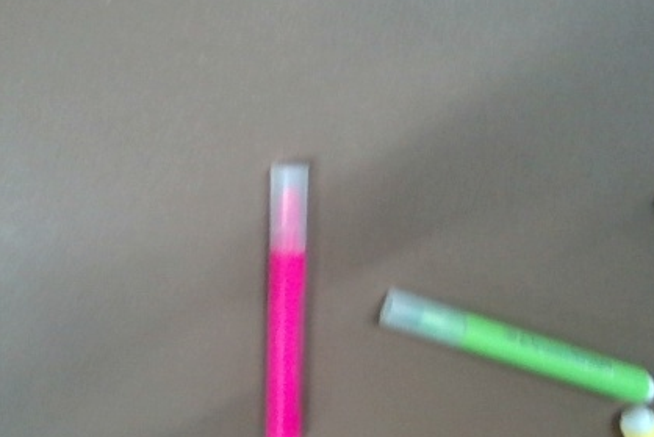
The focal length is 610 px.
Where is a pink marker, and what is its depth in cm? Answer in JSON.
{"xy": [287, 331], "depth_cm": 26.2}
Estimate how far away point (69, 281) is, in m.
0.264
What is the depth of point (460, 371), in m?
0.282
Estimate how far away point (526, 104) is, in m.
0.251
